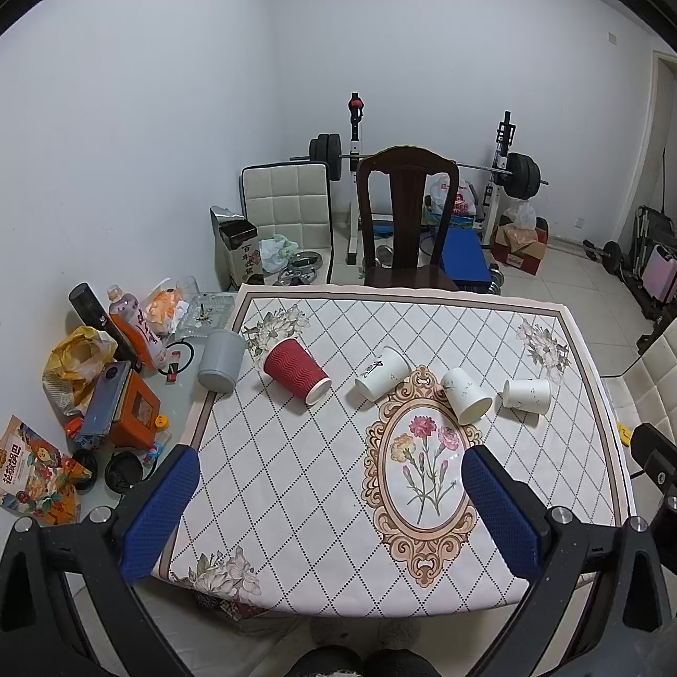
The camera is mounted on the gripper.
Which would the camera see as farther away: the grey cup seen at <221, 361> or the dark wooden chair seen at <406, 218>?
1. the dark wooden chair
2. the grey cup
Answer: 1.
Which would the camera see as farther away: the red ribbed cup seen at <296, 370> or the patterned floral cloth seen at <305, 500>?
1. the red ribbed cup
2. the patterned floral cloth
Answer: 1.
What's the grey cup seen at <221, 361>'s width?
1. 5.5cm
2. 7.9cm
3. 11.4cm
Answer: 2.
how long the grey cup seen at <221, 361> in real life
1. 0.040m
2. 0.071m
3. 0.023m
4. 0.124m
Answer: 4.
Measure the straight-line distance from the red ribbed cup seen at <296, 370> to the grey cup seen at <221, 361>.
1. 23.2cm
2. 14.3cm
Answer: 2.
